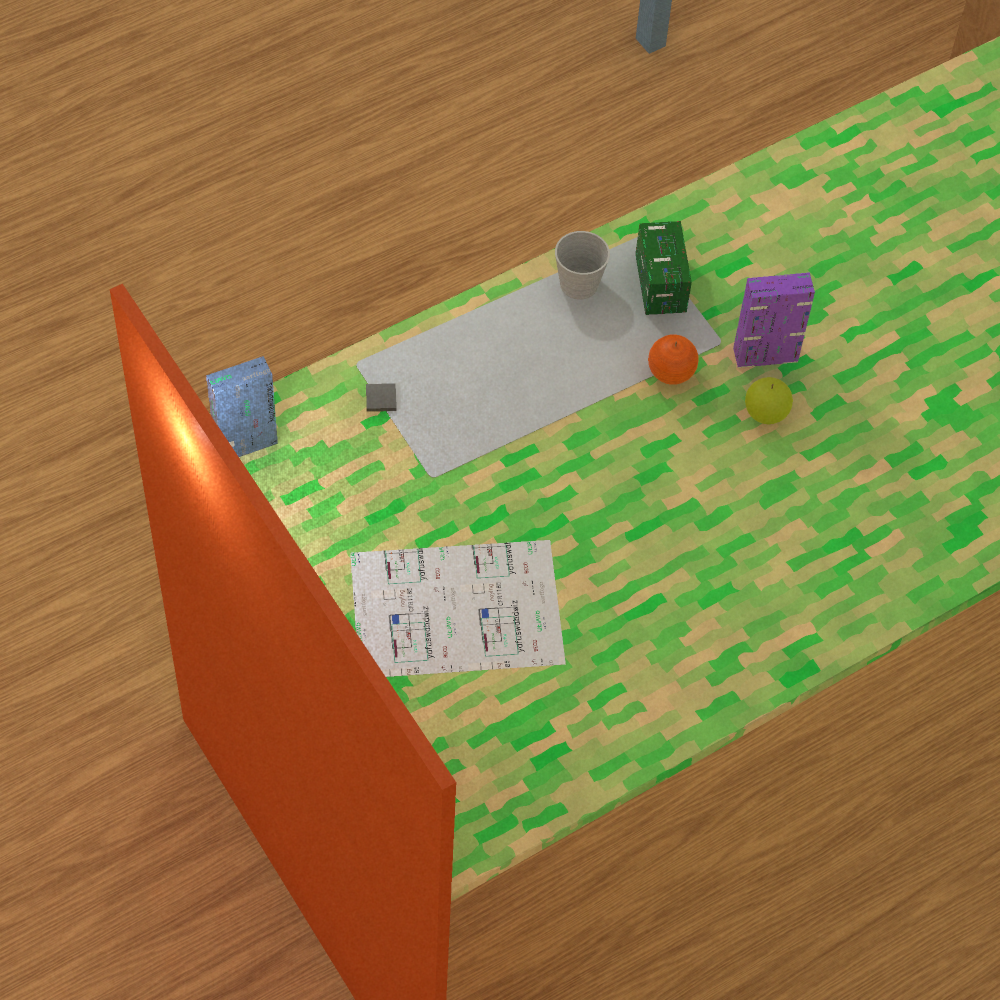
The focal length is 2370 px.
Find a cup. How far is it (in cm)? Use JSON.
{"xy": [581, 263], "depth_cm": 377.2}
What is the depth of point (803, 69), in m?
5.29
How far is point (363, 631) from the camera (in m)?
3.42
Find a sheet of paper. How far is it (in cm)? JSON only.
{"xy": [458, 607], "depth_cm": 345.0}
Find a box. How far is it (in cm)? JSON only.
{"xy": [244, 405], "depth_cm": 347.0}
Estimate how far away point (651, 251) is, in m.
3.71
